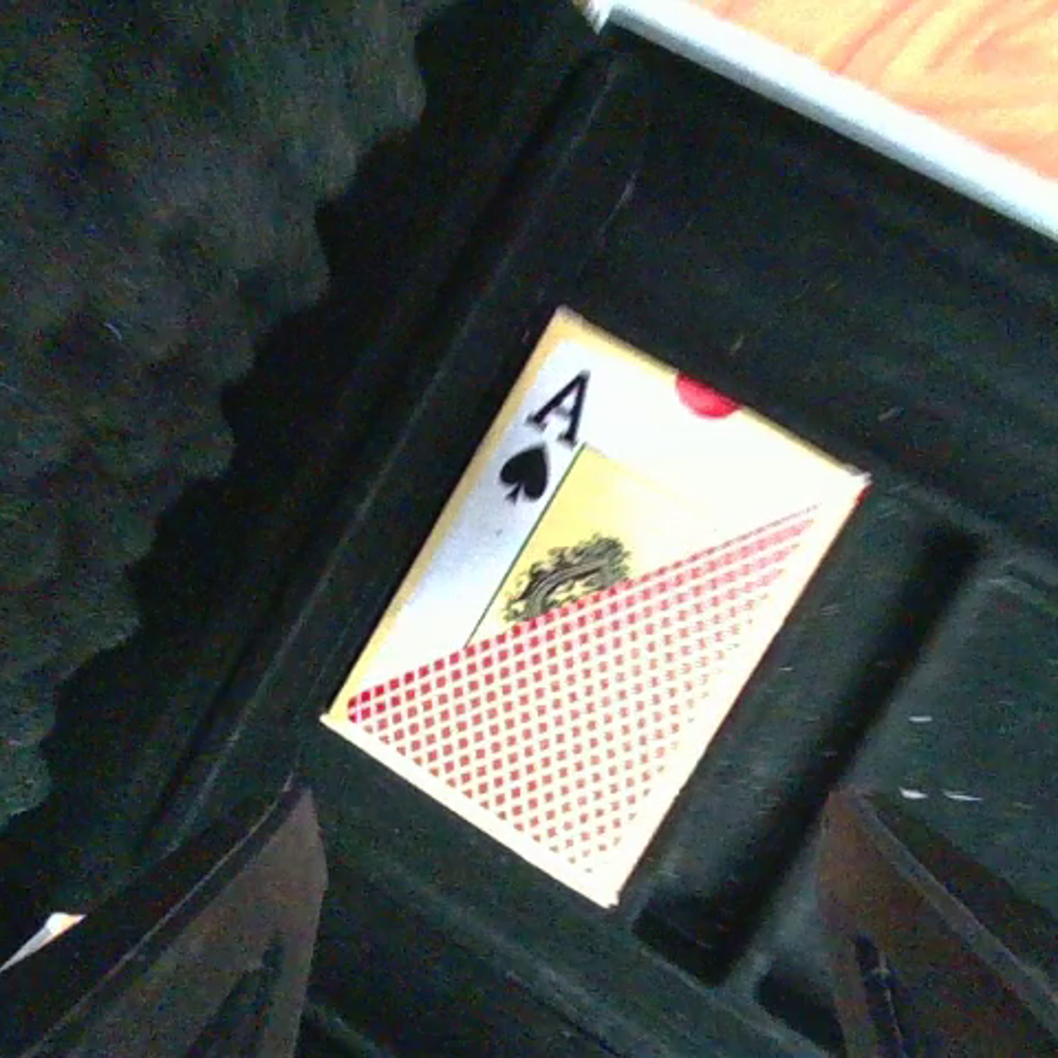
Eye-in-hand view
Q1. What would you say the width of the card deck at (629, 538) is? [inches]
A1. Maybe 2.5 in.

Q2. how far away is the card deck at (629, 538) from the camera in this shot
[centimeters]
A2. Its depth is about 15.6 cm.

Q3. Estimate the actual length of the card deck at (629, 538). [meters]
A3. It's 0.090 m long.

